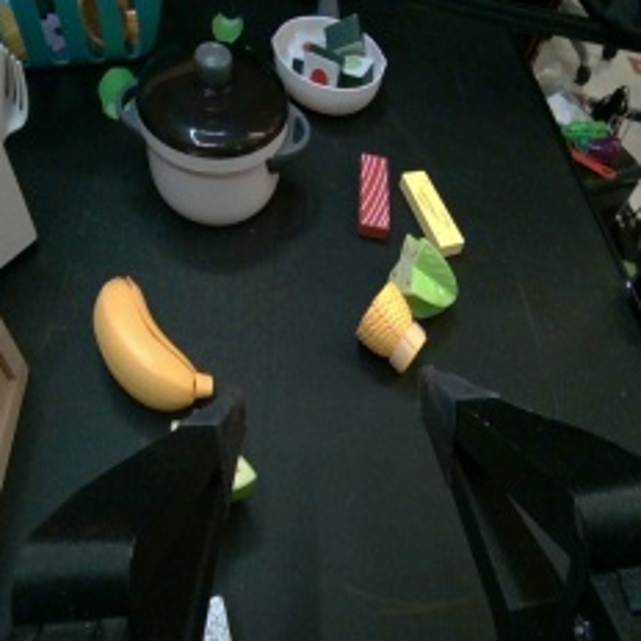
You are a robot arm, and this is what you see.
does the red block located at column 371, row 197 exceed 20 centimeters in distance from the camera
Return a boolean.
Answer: true
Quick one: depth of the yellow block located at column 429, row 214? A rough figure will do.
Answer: Seen from the camera, the yellow block located at column 429, row 214 lies at a depth of 37 centimeters.
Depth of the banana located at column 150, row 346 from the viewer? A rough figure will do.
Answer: The banana located at column 150, row 346 is at a depth of 26 centimeters.
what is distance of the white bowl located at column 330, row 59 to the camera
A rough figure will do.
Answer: The white bowl located at column 330, row 59 sits 43 centimeters from the camera.
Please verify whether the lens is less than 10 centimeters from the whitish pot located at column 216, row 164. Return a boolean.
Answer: false
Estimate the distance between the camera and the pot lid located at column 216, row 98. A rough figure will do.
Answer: From the lens, the pot lid located at column 216, row 98 is about 31 centimeters away.
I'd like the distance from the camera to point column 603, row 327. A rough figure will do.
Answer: Judging by eye, point column 603, row 327 is 36 centimeters from the camera.
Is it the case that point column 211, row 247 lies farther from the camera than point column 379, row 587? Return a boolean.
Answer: true
